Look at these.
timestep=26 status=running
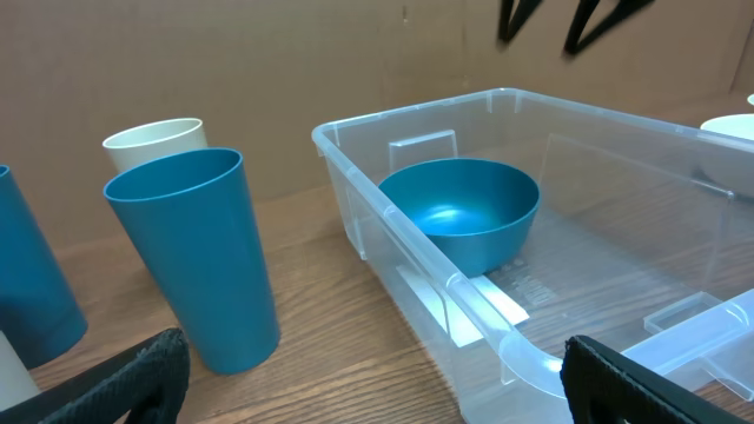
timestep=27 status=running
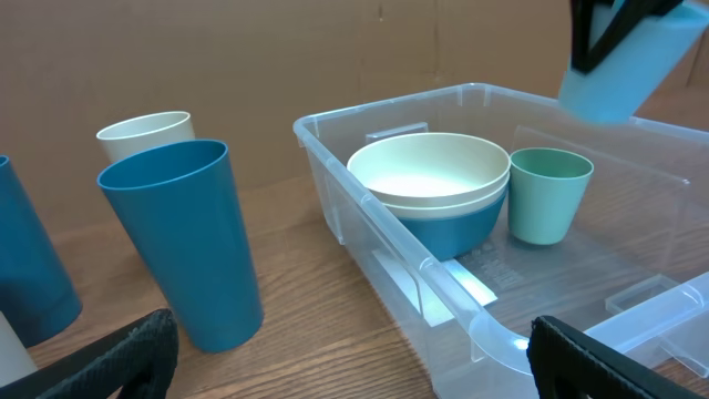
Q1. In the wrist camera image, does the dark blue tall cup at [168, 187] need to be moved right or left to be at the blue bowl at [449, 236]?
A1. right

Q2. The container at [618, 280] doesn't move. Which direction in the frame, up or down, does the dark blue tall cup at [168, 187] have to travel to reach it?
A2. down

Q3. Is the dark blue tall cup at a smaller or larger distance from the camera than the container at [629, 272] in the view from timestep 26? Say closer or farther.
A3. closer

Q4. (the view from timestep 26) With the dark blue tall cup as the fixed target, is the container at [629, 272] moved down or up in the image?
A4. up

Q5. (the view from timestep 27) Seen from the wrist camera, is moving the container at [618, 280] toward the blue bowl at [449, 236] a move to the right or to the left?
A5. left

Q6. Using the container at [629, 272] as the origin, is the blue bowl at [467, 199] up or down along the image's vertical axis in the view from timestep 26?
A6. up

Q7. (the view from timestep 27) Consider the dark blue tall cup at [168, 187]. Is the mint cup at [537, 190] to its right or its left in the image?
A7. right

